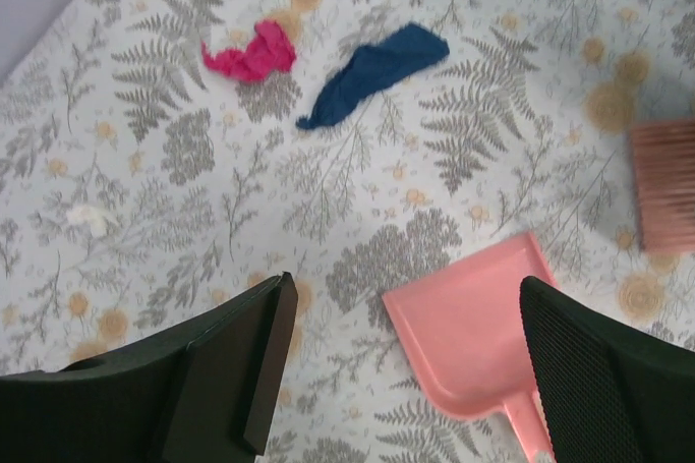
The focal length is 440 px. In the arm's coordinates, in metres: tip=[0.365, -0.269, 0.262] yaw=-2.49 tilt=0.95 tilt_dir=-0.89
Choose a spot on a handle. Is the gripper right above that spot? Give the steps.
Handle: at (521, 409)
Spot straight below the gripper: (417, 268)
Offset right in the image ≈ 0.087 m
Offset up in the image ≈ -0.117 m
Image right, in the arm's axes = (cos(yaw), sin(yaw)) = (cos(-2.49), sin(-2.49)) = (-0.795, -0.606)
Image up, in the arm's axes = (-sin(yaw), cos(yaw)) = (0.606, -0.795)
Move = offset right · image right + offset up · image up = 0.087 · (-0.795, -0.606) + (-0.117) · (0.606, -0.795) = (-0.140, 0.040) m
Target = tip + move = (0.365, -0.269) + (-0.140, 0.040) = (0.225, -0.229) m
Distance to move = √((-0.140)² + 0.040²) = 0.146 m
Lined up (within 0.02 m)? 0.146 ≥ 0.02, so no
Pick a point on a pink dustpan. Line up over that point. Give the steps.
Pink dustpan: at (455, 308)
Spot straight below the gripper: (417, 268)
Offset right in the image ≈ 0.034 m
Offset up in the image ≈ -0.036 m
Image right, in the arm's axes = (cos(yaw), sin(yaw)) = (cos(-2.49), sin(-2.49)) = (-0.795, -0.606)
Image up, in the arm's axes = (-sin(yaw), cos(yaw)) = (0.606, -0.795)
Move = offset right · image right + offset up · image up = 0.034 · (-0.795, -0.606) + (-0.036) · (0.606, -0.795) = (-0.049, 0.008) m
Target = tip + move = (0.365, -0.269) + (-0.049, 0.008) = (0.316, -0.261) m
Distance to move = √((-0.049)² + 0.008²) = 0.050 m
Lined up before the move (within 0.02 m)? 0.050 ≥ 0.02, so no
